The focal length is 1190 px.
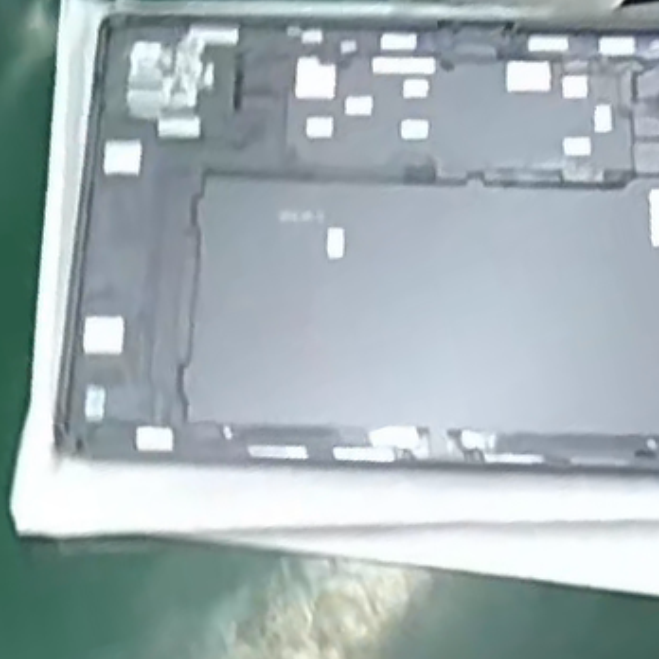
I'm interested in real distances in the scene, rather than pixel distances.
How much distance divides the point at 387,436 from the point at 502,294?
0.218ft

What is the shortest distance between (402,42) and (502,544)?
0.19 metres

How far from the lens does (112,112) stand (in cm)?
43.8

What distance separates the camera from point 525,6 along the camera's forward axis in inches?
17.44

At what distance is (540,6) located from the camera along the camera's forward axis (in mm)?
443

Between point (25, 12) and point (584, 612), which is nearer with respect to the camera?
point (584, 612)

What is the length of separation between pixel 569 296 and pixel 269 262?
10.5cm

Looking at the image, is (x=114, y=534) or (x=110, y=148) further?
(x=110, y=148)

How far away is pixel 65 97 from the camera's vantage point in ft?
1.43

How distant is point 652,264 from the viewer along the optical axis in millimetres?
414

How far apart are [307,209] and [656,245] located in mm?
124

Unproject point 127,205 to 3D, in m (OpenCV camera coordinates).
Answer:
(-0.072, -0.044, 0.429)

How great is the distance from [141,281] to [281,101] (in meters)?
0.09

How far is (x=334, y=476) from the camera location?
1.298 feet

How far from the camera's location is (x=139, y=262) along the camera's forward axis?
0.42 m

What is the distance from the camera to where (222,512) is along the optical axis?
0.40 meters

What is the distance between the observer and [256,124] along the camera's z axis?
436 millimetres

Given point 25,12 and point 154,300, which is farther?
point 25,12

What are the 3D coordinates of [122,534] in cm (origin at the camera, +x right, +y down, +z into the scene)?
(-6.9, 6.8, 39.6)

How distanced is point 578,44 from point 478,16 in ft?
0.13

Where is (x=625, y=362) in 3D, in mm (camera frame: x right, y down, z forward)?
(102, 11, 405)
